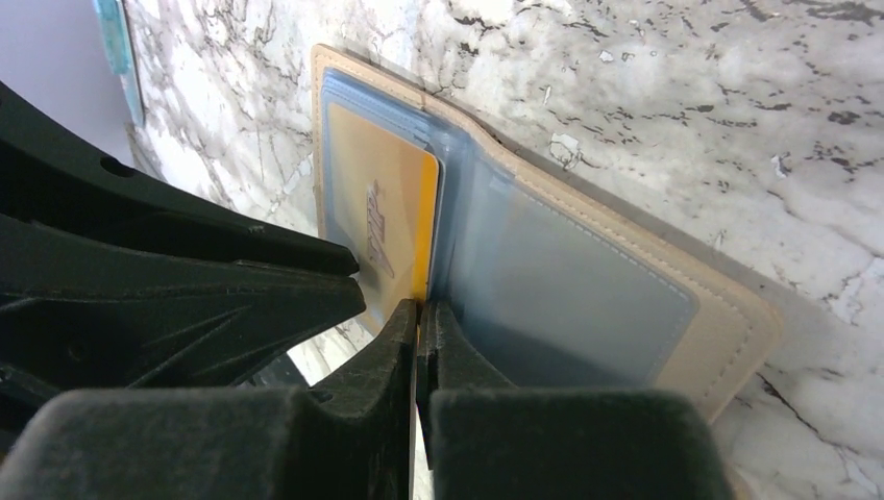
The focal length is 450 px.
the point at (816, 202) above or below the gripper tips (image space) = above
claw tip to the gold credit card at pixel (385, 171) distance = 48mm
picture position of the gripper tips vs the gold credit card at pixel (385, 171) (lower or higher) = lower
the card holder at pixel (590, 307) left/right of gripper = right
